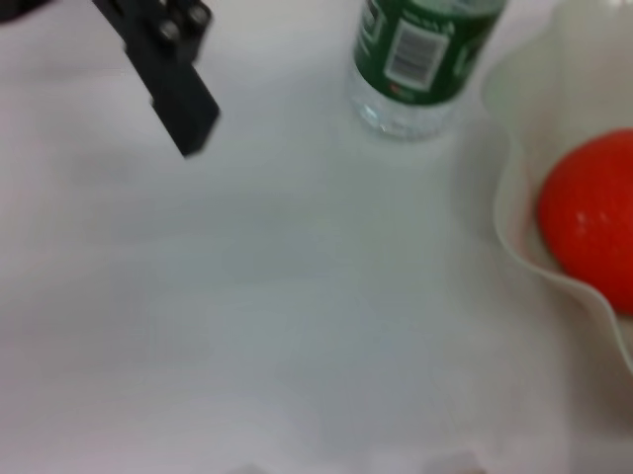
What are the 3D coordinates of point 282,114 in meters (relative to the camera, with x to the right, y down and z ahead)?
(-0.021, -0.064, 0.306)

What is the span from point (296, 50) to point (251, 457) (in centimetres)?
21.1

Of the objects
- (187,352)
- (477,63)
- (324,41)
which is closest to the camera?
(187,352)

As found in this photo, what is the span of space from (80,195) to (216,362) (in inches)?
3.89

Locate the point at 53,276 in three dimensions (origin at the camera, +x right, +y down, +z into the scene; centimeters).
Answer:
(-11.1, 1.6, 25.0)

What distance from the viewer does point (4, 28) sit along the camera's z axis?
0.305m

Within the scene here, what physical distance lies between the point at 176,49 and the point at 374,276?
0.483 ft

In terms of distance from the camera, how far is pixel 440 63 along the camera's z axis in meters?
0.259

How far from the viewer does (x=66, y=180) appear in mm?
272

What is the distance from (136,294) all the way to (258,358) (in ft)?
0.189

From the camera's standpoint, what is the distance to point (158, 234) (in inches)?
10.46

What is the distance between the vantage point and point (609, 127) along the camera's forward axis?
323 mm

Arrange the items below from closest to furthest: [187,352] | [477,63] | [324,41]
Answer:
[187,352], [477,63], [324,41]

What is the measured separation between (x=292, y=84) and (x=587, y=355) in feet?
0.639

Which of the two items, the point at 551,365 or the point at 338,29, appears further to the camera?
the point at 338,29

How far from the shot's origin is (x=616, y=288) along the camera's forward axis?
0.256m

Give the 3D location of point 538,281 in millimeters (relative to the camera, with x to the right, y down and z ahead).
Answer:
(101, 20, 282)

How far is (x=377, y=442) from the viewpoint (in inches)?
9.34

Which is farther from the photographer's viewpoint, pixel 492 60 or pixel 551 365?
pixel 492 60

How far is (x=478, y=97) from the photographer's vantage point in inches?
13.02

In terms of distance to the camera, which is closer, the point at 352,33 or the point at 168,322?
the point at 168,322

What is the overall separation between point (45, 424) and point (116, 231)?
0.083m

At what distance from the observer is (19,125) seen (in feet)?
0.921
